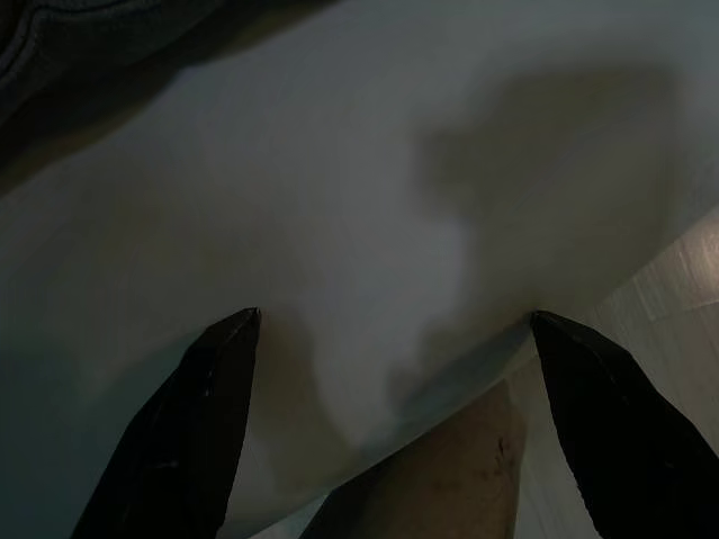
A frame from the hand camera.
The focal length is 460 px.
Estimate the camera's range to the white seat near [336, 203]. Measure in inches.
4.5 inches
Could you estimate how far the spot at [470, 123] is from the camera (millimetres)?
111 millimetres
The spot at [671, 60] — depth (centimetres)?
10.6 centimetres
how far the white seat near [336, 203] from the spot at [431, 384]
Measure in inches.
2.0 inches
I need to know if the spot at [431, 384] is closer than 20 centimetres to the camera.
Yes
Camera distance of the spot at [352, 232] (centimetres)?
11.3 centimetres
